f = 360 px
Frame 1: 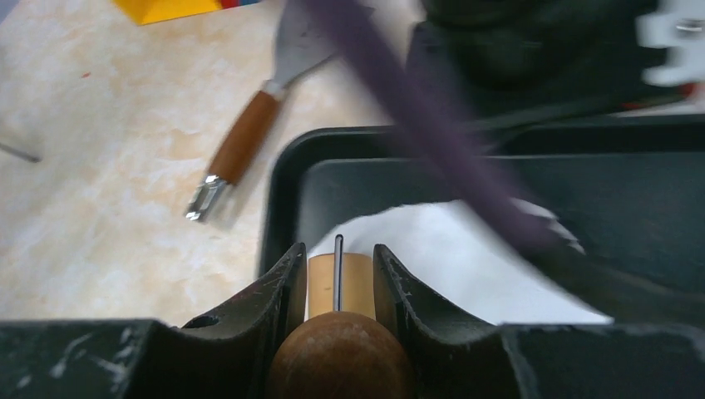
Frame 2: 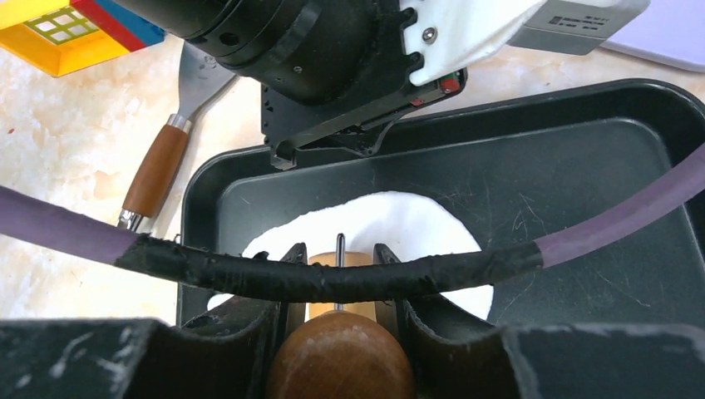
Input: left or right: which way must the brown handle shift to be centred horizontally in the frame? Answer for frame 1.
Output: right
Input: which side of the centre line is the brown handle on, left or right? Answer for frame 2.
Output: left
